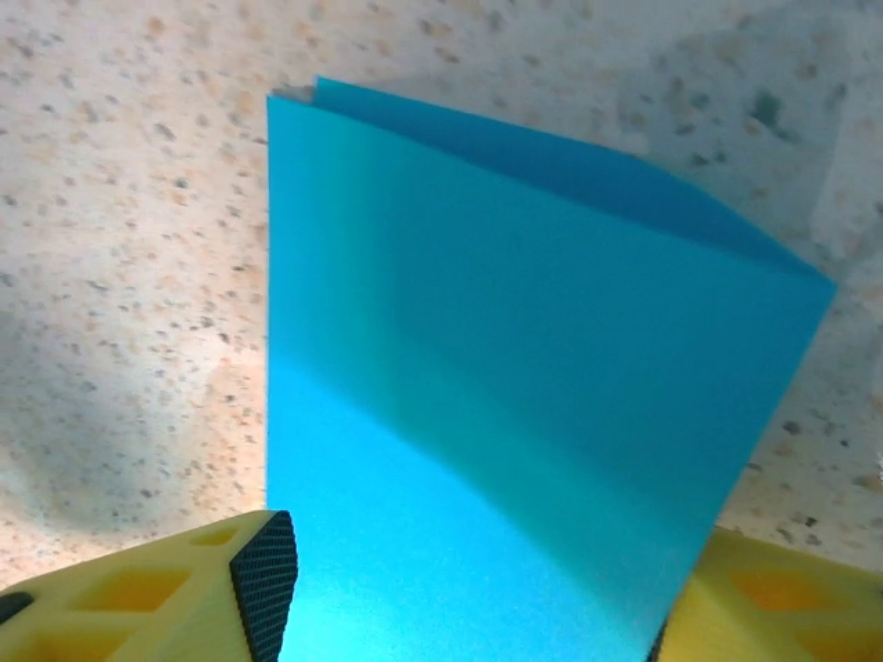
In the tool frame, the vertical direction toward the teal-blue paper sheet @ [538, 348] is up.
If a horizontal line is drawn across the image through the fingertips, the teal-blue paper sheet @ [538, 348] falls above it.
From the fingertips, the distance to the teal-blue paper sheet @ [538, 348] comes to 3.7 centimeters.
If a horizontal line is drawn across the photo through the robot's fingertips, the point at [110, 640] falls below it.
